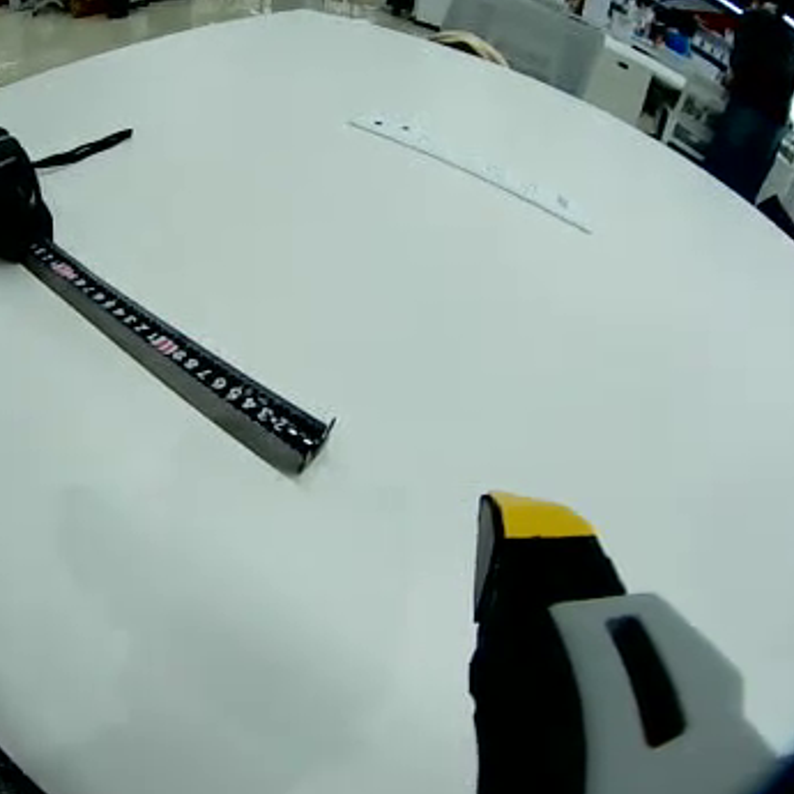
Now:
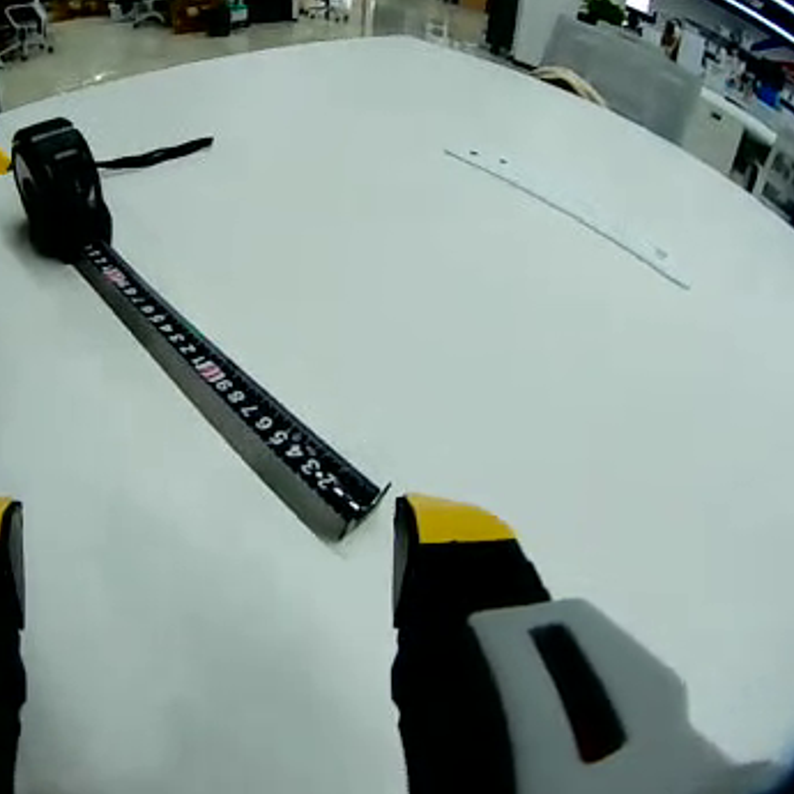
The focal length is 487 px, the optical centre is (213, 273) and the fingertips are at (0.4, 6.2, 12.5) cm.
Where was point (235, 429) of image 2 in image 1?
[196, 391]
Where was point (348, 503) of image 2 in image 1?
[302, 440]
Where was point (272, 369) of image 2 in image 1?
[217, 337]
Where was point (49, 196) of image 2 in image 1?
out of view
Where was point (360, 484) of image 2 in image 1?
[308, 422]
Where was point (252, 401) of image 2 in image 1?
[205, 366]
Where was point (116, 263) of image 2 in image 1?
[62, 258]
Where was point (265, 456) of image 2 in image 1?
[226, 411]
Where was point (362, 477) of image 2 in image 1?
[309, 416]
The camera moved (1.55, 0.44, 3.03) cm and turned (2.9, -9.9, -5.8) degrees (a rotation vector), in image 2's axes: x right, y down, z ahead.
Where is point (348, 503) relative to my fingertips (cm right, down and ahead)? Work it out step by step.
Match in image 1: (302, 440)
Lens distortion: too large to triangulate
Estimated depth: about 17.1 cm
Right of the camera: about 5.3 cm
Down from the camera: about 9.0 cm
Offset = (right, down, depth) - fingertips = (5.3, 9.0, 17.1) - (0.4, 6.2, 12.5) = (4.9, 2.8, 4.6) cm
Between the fingers? no
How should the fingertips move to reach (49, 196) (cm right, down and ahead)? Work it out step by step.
Match in image 1: out of view, so can't triangulate
Estimated depth: about 30.4 cm
Right of the camera: about -10.8 cm
Down from the camera: about -5.0 cm
Offset = (right, down, depth) - fingertips = (-10.8, -5.0, 30.4) - (0.4, 6.2, 12.5) = (-11.2, -11.2, 17.9) cm
Between the fingers? no
